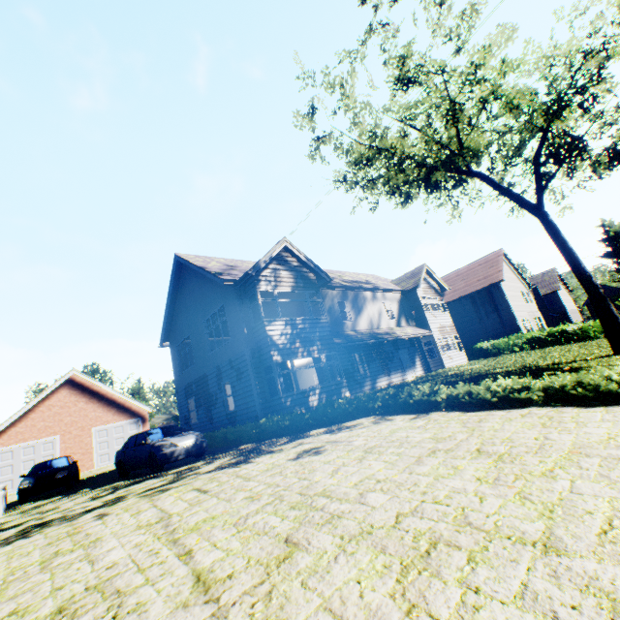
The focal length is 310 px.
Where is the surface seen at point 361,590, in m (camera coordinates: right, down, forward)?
(0.43, 2.31, 2.55)

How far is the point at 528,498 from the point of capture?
136 inches

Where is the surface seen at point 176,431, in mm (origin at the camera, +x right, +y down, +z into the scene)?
(-5509, 5028, 12820)

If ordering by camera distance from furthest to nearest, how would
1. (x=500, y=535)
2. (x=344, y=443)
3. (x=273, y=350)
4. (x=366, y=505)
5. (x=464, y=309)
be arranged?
(x=464, y=309) → (x=273, y=350) → (x=344, y=443) → (x=366, y=505) → (x=500, y=535)

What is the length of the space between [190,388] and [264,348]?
8.28 metres

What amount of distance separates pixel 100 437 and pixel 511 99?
33.3 m

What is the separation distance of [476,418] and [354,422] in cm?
378

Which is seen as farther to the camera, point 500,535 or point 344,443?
point 344,443

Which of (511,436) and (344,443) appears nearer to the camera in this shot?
(511,436)

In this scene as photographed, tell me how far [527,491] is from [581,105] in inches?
807

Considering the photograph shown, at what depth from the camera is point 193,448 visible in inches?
458

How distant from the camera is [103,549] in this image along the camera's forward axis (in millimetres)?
4309

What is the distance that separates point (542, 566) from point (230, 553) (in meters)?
3.05

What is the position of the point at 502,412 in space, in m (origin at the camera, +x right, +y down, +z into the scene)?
(4.70, 2.50, 7.57)

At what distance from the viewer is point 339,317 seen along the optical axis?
19.5 meters

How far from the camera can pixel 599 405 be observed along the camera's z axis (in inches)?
256

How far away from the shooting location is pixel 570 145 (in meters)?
14.1

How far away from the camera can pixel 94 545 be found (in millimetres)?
4496

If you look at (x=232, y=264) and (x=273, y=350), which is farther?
(x=232, y=264)

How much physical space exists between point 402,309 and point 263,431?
16.0m

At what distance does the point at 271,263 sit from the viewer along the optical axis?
15.9 metres

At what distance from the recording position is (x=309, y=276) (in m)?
17.4

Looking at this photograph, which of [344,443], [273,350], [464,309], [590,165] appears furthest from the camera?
[464,309]
